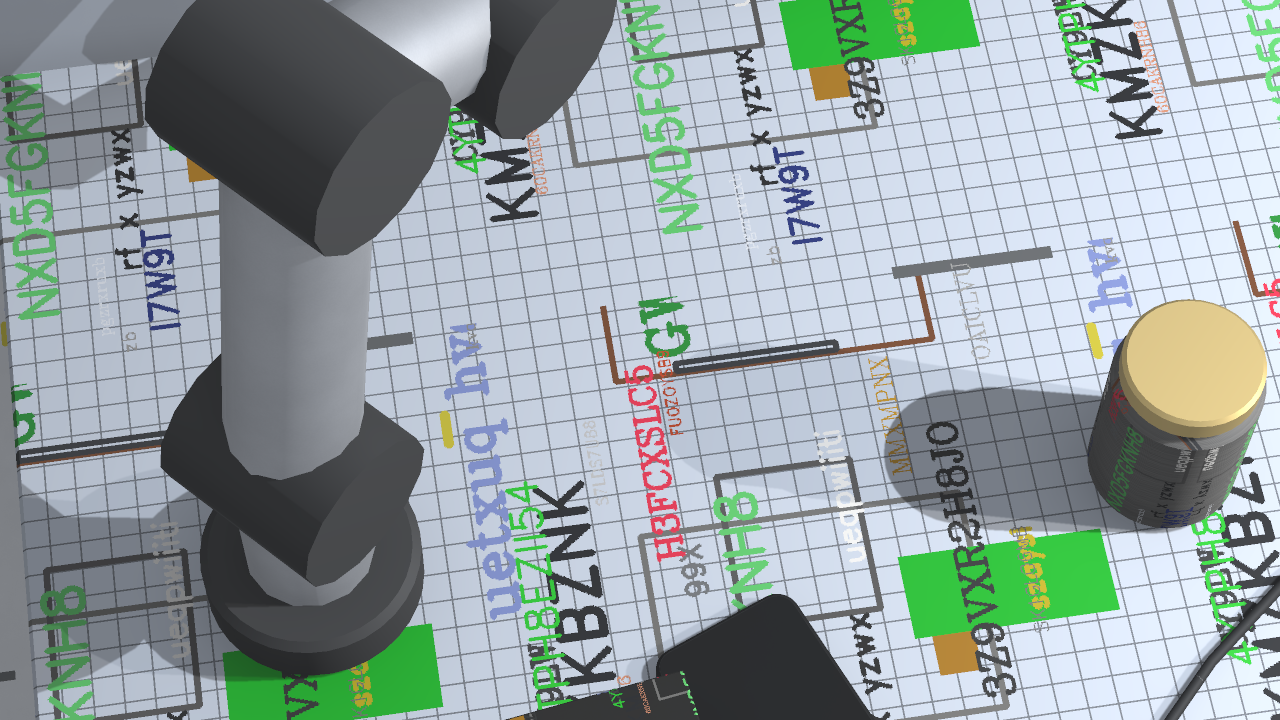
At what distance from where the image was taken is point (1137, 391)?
4.917ft

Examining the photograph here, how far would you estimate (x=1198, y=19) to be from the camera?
1.729 meters

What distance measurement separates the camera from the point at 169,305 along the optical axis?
1.643 meters

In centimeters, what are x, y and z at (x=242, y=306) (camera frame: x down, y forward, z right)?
(-2.2, 132.3, -16.2)

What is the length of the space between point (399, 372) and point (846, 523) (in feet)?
0.775

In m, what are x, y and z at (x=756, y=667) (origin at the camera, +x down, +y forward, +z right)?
(0.146, 1.542, 0.055)

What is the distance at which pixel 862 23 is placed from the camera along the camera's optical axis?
1726mm

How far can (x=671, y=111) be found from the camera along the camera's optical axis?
5.576 ft

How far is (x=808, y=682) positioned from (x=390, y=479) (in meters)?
0.235

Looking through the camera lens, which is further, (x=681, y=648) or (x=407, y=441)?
(x=681, y=648)

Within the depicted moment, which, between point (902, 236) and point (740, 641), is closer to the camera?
point (740, 641)

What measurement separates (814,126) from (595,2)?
370 mm

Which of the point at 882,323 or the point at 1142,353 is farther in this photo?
the point at 882,323

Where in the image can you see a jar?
(1177, 413)

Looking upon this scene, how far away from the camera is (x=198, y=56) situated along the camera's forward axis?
1225mm

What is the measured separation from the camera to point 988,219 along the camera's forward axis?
1.670 m

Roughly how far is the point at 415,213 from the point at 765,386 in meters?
0.204

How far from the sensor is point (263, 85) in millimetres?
1216
